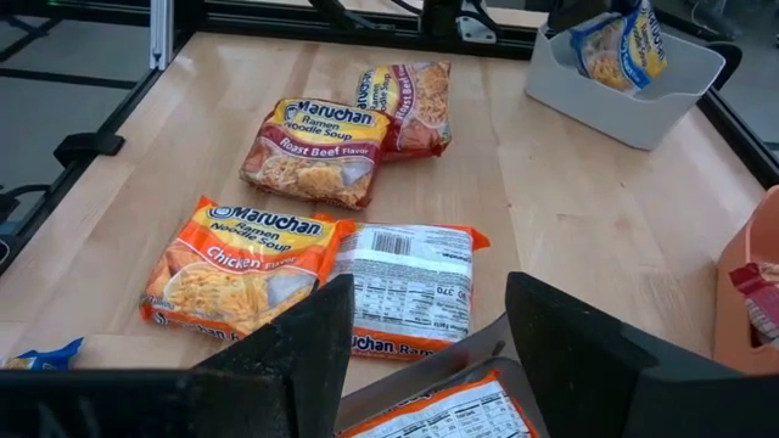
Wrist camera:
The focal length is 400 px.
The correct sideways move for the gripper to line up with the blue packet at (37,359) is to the left.
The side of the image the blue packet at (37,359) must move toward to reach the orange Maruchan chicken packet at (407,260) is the right.
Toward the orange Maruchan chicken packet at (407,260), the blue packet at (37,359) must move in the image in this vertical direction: up.
